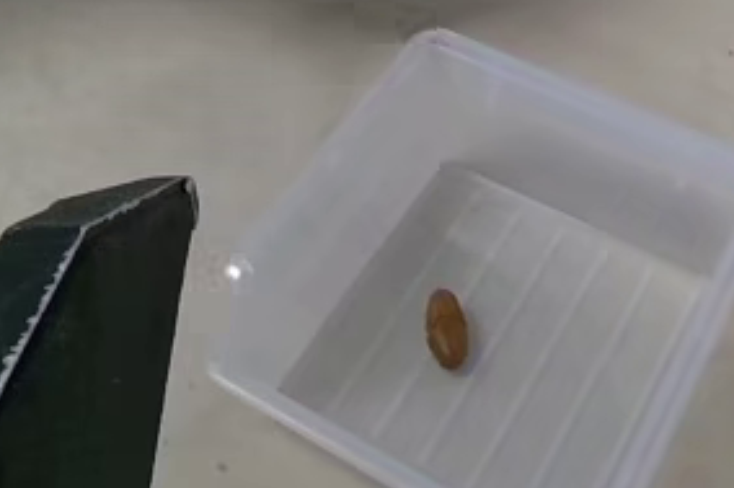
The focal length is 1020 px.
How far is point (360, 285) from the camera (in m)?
0.275
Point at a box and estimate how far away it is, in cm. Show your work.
Location: (502, 311)
Edge pixels: (280, 202), (693, 387)
Size in pixels = √((693 − 280)² + (387 − 202)²) = 453 px
Real size ≈ 11.1 cm
Distance = focal length × real size ÷ size in pixels = 1020 × 11.1 ÷ 453 = 25.0 cm
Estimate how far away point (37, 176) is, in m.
0.293
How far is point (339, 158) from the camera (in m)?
0.274
